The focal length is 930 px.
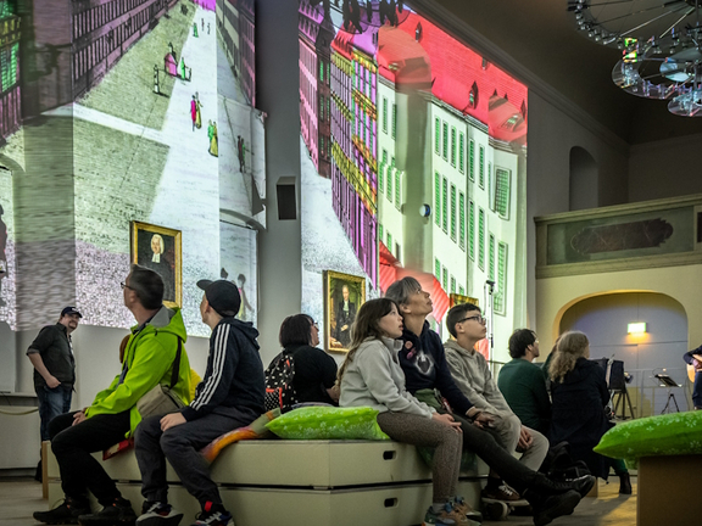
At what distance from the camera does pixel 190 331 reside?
35.7ft

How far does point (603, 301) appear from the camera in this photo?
18.6 m

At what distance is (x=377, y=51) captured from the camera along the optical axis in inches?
569

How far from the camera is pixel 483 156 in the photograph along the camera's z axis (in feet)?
56.1

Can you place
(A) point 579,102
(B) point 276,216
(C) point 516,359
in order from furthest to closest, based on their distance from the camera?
(A) point 579,102 → (B) point 276,216 → (C) point 516,359

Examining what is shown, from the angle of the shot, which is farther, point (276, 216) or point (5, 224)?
point (276, 216)

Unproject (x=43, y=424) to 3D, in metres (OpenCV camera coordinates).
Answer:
(-2.72, 1.43, 8.18)

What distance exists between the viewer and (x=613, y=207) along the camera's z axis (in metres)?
17.6

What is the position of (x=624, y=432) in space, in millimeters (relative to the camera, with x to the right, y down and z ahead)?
(1065, 662, 3666)

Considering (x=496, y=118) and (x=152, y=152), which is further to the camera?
(x=496, y=118)

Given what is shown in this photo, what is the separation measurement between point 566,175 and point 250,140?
9.77m

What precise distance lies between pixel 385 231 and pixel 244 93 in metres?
3.28

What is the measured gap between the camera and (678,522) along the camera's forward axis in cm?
357

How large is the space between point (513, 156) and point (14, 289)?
10846 millimetres

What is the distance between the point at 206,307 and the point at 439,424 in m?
1.27

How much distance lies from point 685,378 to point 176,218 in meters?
10.9

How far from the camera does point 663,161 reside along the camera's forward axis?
2258 centimetres

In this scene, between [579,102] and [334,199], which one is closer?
[334,199]

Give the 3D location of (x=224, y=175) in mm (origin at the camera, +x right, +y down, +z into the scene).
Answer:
(-1621, -1120, 11951)

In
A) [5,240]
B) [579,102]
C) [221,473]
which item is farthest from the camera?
[579,102]

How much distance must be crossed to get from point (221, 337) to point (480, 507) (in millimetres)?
1831

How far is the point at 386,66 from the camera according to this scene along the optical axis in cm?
1501

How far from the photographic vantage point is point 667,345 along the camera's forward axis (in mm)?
17768
